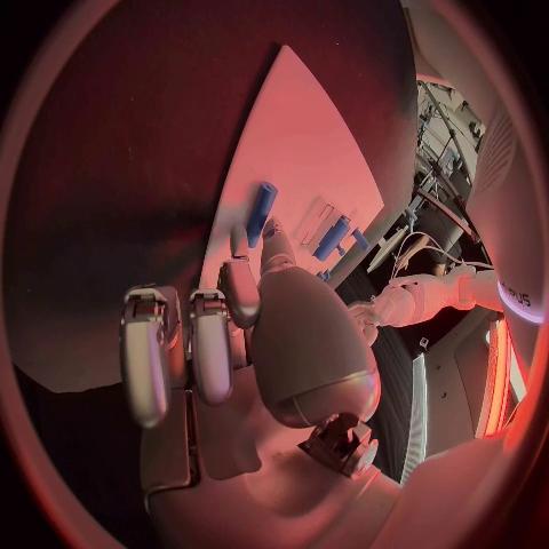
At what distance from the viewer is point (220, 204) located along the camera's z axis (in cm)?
10.6

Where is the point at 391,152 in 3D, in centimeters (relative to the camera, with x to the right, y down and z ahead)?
(20.3, -16.3, 17.9)

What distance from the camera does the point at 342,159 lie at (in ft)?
0.455

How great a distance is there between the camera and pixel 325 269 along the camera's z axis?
372 millimetres

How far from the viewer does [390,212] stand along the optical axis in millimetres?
406

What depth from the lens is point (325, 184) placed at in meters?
0.153

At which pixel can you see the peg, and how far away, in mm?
(260, 215), 120 mm

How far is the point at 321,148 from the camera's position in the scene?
11.6 cm

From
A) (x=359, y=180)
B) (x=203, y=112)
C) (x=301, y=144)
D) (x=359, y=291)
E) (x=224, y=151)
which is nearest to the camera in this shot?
(x=203, y=112)

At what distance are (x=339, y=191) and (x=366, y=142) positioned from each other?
0.206ft

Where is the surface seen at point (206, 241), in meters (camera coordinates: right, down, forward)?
(-0.057, -0.023, 0.128)

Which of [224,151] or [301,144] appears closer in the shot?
[224,151]

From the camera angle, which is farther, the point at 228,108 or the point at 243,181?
the point at 243,181

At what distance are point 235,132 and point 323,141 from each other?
0.079 m

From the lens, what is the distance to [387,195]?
0.290 meters

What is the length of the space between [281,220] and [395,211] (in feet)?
1.773

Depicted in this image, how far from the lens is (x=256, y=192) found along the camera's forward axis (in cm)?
11.7

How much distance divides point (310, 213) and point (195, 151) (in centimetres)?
13.7
